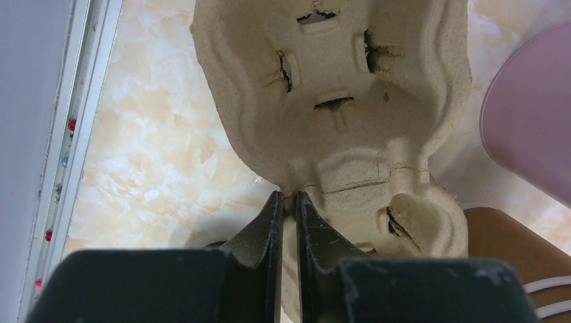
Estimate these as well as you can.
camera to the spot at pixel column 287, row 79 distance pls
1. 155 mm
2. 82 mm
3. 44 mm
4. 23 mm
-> 1. 155 mm
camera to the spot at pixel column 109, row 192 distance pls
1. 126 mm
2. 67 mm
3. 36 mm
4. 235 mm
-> 4. 235 mm
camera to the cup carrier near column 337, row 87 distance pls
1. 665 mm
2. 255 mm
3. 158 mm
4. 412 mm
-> 3. 158 mm
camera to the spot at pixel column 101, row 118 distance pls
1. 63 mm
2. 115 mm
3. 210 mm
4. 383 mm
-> 3. 210 mm
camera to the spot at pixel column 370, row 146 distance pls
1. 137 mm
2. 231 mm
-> 1. 137 mm
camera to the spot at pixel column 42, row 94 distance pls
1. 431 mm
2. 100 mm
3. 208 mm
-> 3. 208 mm
